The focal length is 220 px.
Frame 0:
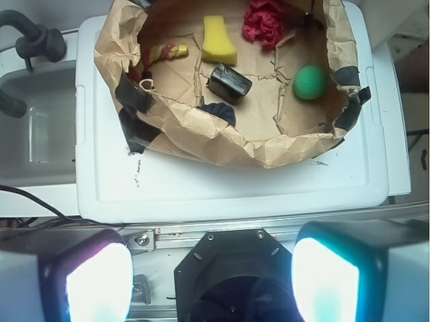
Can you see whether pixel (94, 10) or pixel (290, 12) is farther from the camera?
pixel (94, 10)
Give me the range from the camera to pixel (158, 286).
11.0 inches
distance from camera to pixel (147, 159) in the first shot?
11.4 inches
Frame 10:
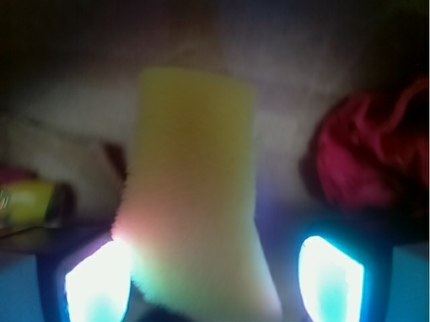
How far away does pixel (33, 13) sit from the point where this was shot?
2.0 inches
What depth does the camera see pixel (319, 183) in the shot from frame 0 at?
11.2 inches
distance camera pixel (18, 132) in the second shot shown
2.5 inches
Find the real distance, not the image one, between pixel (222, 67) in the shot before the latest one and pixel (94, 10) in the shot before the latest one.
8.5 inches
